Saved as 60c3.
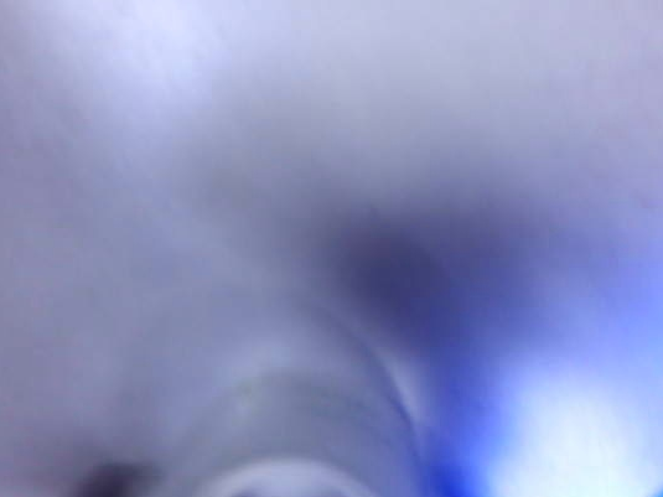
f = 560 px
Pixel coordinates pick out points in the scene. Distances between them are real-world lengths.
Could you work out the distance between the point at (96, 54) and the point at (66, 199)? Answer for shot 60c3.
approximately 23 millimeters
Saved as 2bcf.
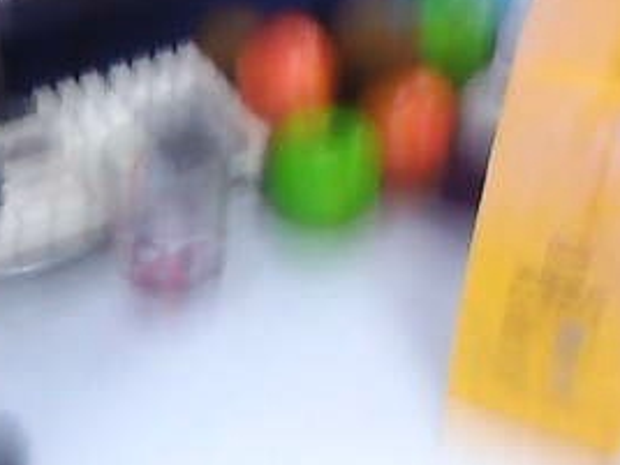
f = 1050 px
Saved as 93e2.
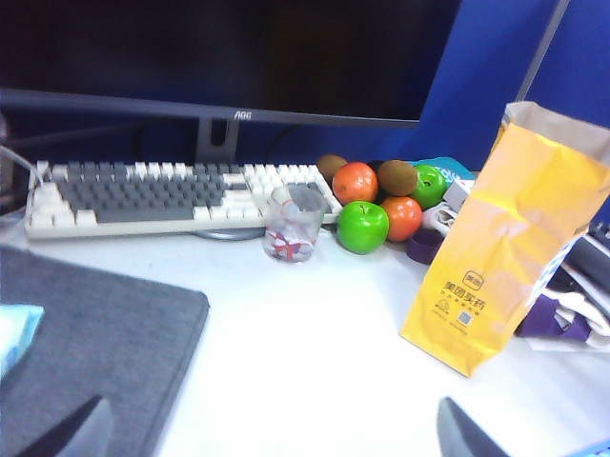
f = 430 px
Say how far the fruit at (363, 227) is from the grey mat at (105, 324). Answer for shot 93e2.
approximately 368 millimeters
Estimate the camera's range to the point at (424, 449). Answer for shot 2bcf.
approximately 578 millimeters
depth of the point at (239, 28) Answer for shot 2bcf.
approximately 800 millimeters
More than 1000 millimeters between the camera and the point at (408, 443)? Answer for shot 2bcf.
no
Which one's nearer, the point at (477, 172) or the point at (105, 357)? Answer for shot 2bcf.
the point at (105, 357)
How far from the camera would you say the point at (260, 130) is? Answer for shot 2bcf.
approximately 752 millimeters
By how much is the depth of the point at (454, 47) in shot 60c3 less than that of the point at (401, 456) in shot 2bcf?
487 millimeters
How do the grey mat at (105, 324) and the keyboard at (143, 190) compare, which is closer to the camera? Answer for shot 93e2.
the grey mat
